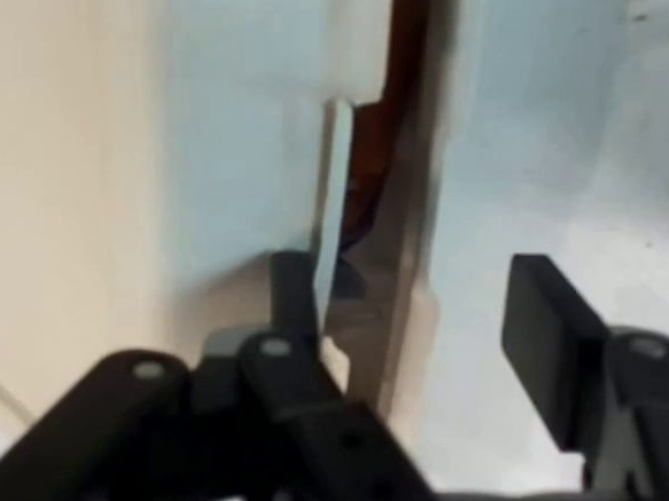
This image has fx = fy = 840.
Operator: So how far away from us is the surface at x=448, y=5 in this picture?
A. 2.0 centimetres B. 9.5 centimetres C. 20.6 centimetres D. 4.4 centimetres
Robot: C.
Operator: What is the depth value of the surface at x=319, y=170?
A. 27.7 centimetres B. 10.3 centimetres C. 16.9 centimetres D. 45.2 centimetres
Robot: C.
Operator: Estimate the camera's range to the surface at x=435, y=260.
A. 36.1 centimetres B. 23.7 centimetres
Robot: B.
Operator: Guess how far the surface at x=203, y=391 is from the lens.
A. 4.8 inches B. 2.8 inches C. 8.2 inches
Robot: A.
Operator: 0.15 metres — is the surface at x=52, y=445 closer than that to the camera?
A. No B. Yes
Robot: B.
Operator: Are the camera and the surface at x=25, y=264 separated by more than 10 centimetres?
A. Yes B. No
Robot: A.
